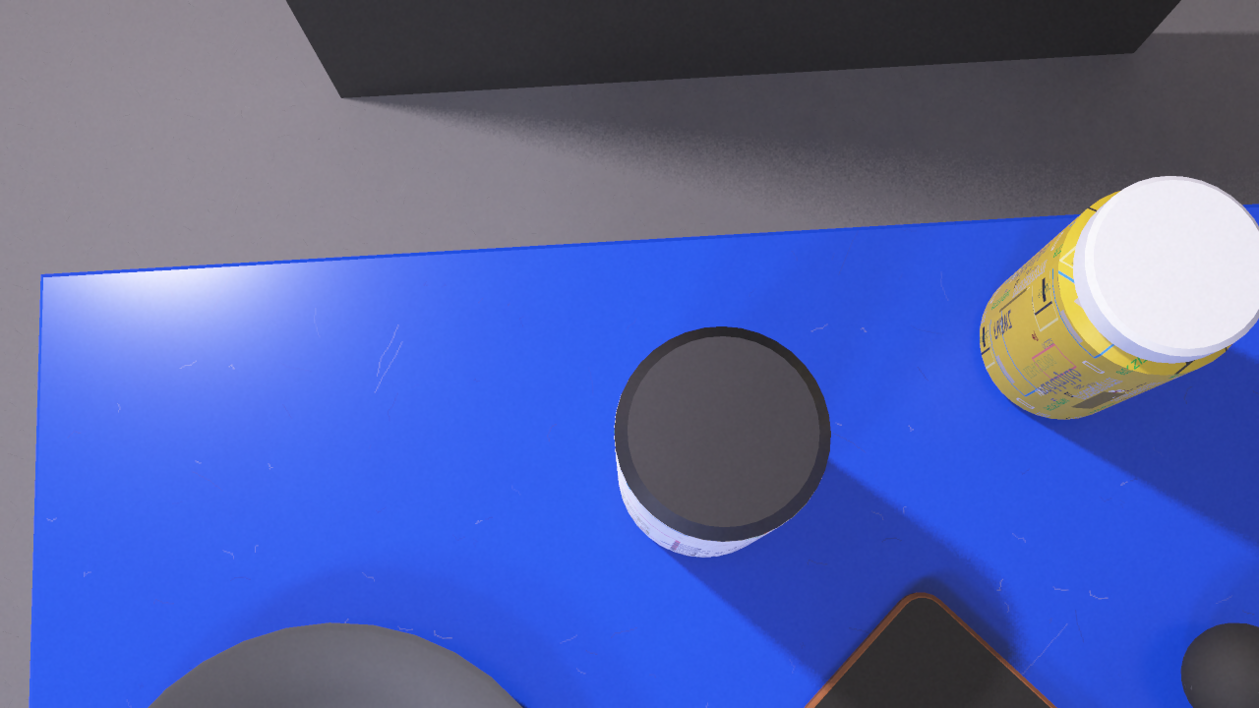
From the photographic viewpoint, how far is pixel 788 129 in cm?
121.7

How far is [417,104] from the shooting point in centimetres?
122.3

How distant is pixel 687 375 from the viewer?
0.40 meters

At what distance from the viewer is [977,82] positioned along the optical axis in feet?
4.02

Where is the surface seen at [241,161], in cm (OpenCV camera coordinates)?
(-35.6, -17.7, 121.2)

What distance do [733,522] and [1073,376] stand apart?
14.1cm

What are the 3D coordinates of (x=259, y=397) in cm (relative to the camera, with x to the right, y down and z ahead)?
(-14.7, 1.7, 52.4)

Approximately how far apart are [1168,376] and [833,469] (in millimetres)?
138

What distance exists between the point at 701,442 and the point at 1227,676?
22.0 centimetres

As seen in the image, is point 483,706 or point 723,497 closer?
point 723,497

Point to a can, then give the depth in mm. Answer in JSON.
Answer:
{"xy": [719, 440], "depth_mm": 397}

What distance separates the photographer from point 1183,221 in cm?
40.8

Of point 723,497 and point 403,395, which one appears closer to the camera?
point 723,497

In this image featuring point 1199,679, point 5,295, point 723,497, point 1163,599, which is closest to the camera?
point 723,497

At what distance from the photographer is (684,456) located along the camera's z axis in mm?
396

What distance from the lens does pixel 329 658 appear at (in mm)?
487

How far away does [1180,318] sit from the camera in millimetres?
402

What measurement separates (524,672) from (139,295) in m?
0.22
